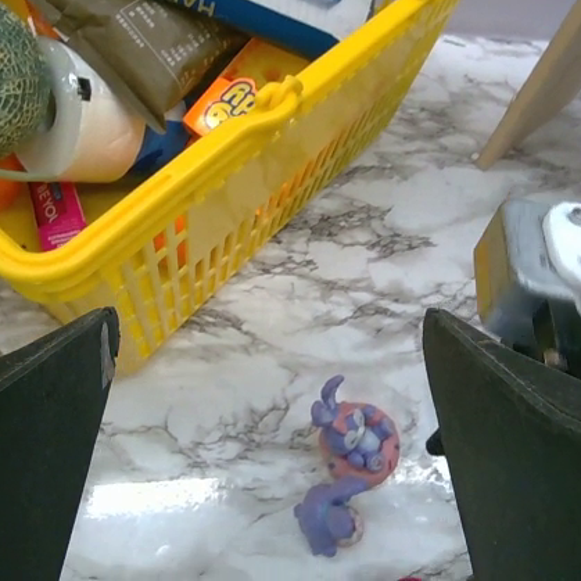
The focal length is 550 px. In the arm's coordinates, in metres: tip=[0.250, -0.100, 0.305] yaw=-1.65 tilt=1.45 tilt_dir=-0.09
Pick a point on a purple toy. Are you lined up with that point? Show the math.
Purple toy: pixel (330, 524)
Spot straight below the gripper: (225, 498)
Offset right in the image ≈ 0.065 m
Offset up in the image ≈ -0.023 m
Image right, in the arm's axes = (cos(yaw), sin(yaw)) = (cos(-1.65), sin(-1.65)) = (-0.079, -0.997)
Image up, in the arm's axes = (-sin(yaw), cos(yaw)) = (0.997, -0.079)
Move = offset right * image right + offset up * image up = 0.065 * (-0.079, -0.997) + (-0.023) * (0.997, -0.079) = (-0.028, -0.063) m
Goal = tip + move = (0.250, -0.100) + (-0.028, -0.063) = (0.222, -0.163) m
Length of the move = sqrt((-0.028)^2 + (-0.063)^2) = 0.069 m
Lined up (within 0.02 m)? 0.069 >= 0.02, so no
